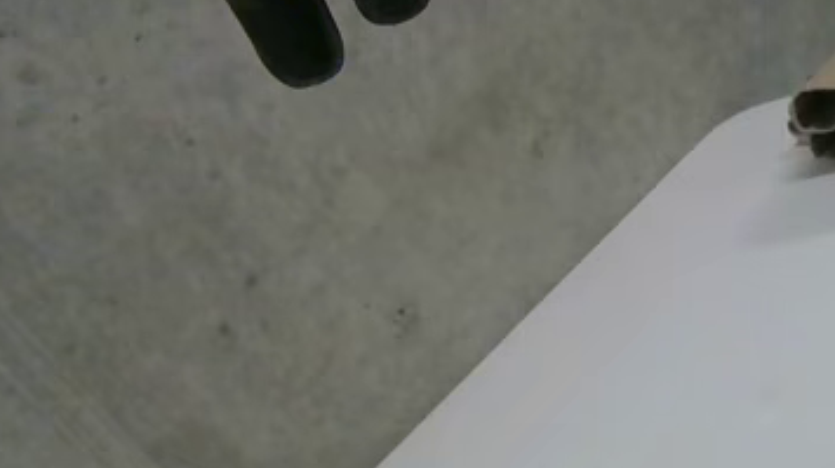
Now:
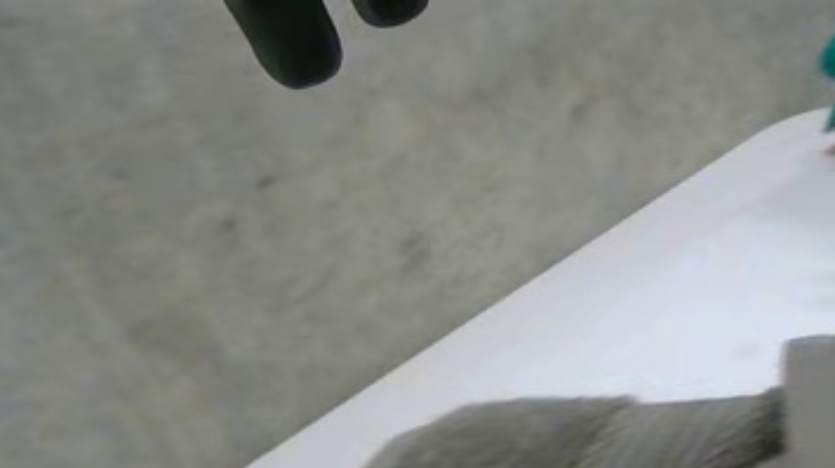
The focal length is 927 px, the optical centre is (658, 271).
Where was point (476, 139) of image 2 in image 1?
[444, 196]
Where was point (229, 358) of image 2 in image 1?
[249, 458]
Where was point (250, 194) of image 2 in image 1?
[240, 295]
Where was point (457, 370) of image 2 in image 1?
[474, 432]
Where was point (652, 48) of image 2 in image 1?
[595, 72]
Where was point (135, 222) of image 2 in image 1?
[134, 346]
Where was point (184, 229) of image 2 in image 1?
[183, 343]
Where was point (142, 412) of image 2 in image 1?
out of view
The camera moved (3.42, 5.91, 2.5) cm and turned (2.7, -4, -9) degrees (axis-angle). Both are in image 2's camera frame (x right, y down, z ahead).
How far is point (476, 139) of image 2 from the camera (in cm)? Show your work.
Match in image 1: (444, 196)
Lens distortion: small
Corrected for the turn = (444, 196) rotated by (-2.7, 4, 9) degrees = (522, 213)
Disparity in y = 213 - 139 = 74 px
Pixels from centre = 213 - 271 = -58 px
Depth = (focal length * move down - pixels from centre * move ahead) / disparity = (927 * 5.91 - (-58) * 2.5) / 74 = (5478.57 - (-145)) / 74 = 5623.57 / 74 = 76.0 cm
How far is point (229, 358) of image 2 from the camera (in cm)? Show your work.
Match in image 1: (249, 458)
Lens distortion: small
Corrected for the turn = (249, 458) rotated by (-2.7, 4, 9) degrees = (294, 437)
Disparity in y = 437 - 358 = 79 px
Pixels from centre = 437 - 271 = 166 px
Depth = (focal length * move down - pixels from centre * move ahead) / disparity = (927 * 5.91 - 166 * 2.5) / 79 = (5478.57 - 415) / 79 = 5063.57 / 79 = 64.1 cm
